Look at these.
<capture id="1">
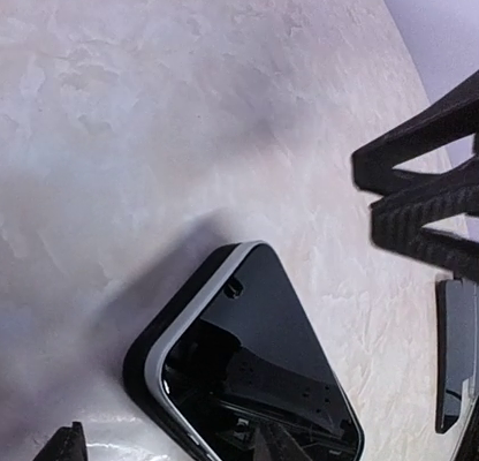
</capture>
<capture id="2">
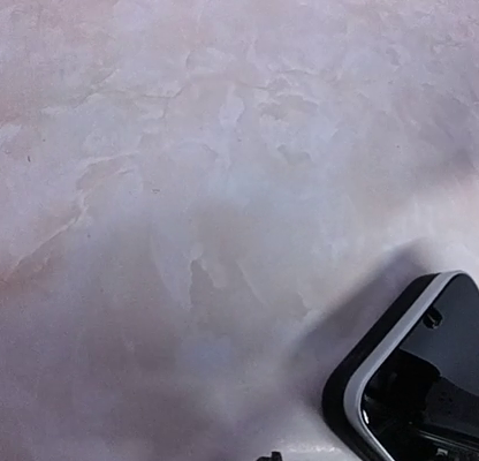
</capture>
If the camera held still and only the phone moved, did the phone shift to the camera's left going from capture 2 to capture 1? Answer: yes
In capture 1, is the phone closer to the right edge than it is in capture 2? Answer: no
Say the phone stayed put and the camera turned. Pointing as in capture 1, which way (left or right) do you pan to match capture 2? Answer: left
